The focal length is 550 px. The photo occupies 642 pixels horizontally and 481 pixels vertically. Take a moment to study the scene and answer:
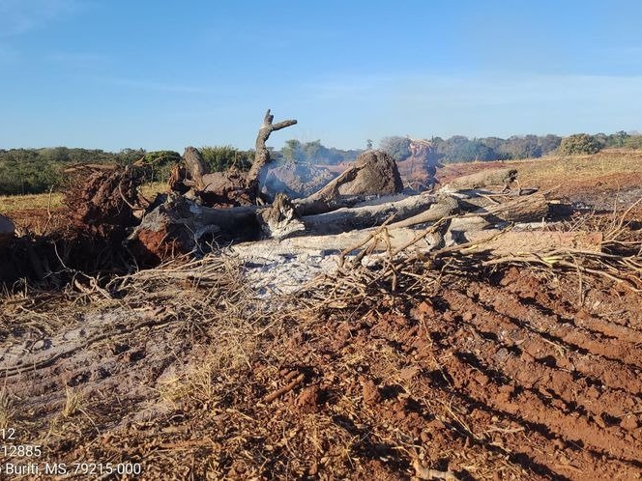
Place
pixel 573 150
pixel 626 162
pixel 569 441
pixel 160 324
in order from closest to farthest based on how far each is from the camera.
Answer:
pixel 569 441 → pixel 160 324 → pixel 626 162 → pixel 573 150

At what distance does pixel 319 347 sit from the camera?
377cm

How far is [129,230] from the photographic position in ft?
19.0

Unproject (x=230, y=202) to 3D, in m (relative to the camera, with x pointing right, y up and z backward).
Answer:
(-1.18, 0.50, -7.24)

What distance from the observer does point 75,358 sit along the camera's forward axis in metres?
4.05

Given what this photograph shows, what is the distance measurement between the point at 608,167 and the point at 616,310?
1448cm

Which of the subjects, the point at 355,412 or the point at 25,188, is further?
the point at 25,188

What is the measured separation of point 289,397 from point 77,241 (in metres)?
3.48

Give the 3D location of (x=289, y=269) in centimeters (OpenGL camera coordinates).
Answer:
(-28, -27, -499)

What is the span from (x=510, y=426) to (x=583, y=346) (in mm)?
1010

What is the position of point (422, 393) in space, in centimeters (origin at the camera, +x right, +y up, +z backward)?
(57, -87, -312)

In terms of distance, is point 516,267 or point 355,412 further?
point 516,267

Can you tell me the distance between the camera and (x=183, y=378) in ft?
11.7

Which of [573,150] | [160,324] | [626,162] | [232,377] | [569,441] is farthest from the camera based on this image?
[573,150]

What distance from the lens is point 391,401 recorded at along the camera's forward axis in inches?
121

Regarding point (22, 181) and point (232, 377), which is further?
point (22, 181)

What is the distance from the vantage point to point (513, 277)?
442cm

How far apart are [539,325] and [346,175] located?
499cm

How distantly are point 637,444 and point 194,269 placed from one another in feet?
12.4

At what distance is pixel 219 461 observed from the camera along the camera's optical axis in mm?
2652

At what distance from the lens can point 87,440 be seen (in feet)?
9.67

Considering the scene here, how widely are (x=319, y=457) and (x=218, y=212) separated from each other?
13.2 ft

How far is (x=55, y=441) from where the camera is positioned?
2.95m
